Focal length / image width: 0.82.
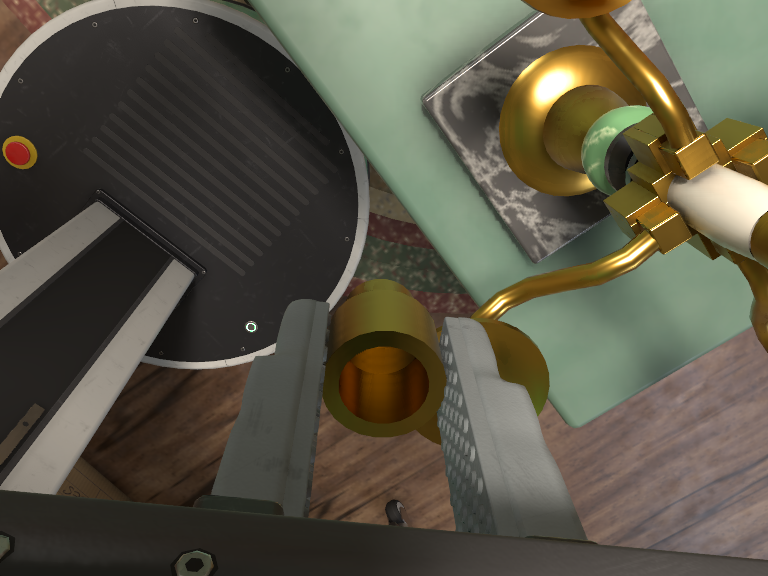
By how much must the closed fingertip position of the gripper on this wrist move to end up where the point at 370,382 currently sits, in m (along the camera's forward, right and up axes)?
(0.002, -0.003, -0.011)

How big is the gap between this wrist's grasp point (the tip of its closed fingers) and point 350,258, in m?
0.834

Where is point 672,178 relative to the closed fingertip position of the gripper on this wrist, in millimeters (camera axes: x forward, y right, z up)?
(68, 105, 54)

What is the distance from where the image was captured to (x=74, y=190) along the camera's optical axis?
938 millimetres

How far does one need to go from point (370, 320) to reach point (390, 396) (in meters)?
0.025

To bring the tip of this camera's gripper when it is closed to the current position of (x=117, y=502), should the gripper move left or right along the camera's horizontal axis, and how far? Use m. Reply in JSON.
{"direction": "left", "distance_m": 0.030}

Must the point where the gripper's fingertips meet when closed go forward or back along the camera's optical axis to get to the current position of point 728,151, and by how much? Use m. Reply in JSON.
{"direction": "forward", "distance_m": 0.064}

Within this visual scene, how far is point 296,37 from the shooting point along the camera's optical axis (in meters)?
0.374

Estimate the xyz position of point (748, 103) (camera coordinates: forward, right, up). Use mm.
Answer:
(398, 227, 115)

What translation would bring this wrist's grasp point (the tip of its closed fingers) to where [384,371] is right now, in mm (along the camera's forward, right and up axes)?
(6, 1, -8)

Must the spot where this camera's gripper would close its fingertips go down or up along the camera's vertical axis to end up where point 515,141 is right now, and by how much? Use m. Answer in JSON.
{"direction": "up", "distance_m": 0.101}

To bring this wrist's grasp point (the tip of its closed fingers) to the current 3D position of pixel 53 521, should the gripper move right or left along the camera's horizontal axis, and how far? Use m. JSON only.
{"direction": "left", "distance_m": 0.036}

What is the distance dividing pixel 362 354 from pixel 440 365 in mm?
30

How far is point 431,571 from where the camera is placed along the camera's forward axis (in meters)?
0.071

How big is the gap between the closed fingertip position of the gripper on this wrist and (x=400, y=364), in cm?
1.0

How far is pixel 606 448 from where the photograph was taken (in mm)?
1489

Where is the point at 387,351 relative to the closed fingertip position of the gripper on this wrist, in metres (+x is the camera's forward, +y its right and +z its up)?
(0.004, 0.001, -0.003)

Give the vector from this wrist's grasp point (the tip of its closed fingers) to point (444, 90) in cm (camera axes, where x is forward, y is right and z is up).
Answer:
(20.4, 3.5, 12.8)

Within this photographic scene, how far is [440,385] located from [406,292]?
0.120 feet

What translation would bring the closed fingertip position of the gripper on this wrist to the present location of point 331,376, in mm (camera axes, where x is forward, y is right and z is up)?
(-19, -12, -6)
